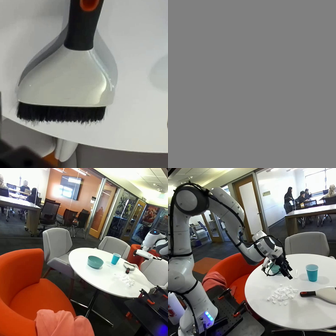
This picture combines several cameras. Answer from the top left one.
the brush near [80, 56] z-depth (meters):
0.39
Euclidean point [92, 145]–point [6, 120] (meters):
0.46
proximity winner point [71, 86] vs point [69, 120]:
point [71, 86]
